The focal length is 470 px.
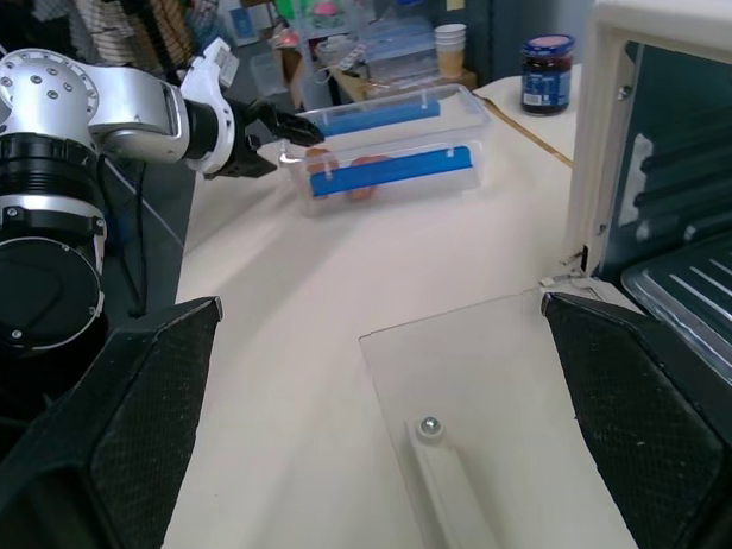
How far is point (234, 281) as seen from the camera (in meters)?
0.429

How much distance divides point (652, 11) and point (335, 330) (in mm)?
263

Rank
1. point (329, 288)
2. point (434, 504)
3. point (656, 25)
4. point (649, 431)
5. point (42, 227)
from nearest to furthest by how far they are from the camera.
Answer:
point (649, 431), point (656, 25), point (434, 504), point (42, 227), point (329, 288)

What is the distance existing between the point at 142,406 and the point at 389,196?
43.5 centimetres

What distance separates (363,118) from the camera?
51.1 cm

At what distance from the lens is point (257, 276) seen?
0.429 metres

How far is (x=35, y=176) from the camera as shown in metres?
0.299

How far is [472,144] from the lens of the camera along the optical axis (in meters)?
0.424

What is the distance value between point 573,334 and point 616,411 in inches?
0.75

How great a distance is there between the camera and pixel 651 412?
0.067 metres

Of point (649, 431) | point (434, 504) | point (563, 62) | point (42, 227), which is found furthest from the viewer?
point (563, 62)

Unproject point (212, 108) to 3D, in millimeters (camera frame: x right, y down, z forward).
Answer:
(-133, -143, 404)

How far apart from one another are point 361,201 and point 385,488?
0.974ft

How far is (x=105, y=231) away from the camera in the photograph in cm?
33.4

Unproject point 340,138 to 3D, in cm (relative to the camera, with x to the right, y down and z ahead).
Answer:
(-2.8, -14.8, 51.3)

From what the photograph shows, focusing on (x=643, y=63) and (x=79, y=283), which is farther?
(x=79, y=283)

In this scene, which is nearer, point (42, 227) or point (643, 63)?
point (643, 63)

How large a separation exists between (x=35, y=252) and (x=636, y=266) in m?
0.362

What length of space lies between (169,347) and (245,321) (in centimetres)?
31.8

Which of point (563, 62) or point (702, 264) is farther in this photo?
point (563, 62)

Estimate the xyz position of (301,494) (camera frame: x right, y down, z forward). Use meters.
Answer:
(-0.036, 0.121, 0.258)

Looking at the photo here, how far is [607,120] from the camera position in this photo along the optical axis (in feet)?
0.776

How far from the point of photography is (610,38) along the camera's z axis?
8.24 inches
